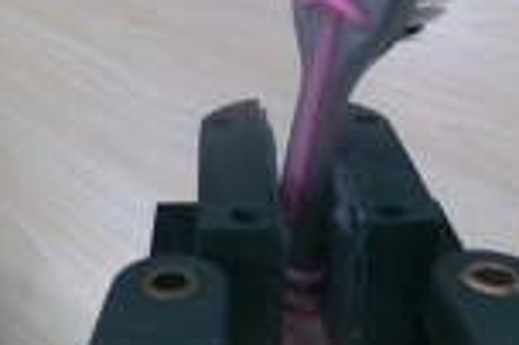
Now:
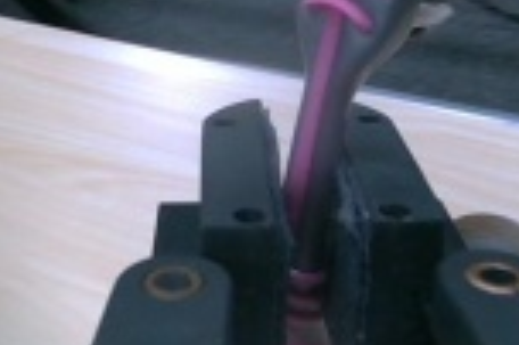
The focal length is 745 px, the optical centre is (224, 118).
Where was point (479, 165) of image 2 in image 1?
out of view
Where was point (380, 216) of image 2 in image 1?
on the gripper
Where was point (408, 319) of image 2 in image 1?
on the gripper
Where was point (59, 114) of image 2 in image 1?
out of view
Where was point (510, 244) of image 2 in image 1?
out of view
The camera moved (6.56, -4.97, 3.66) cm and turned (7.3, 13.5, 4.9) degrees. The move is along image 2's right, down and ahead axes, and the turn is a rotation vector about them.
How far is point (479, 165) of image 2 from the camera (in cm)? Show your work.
Same point in image 1: out of view, so can't triangulate
Depth by eye: about 36.9 cm
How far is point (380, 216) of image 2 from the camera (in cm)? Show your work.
Same point in image 1: it moves with the camera, so can't triangulate
Depth by eye: about 7.8 cm
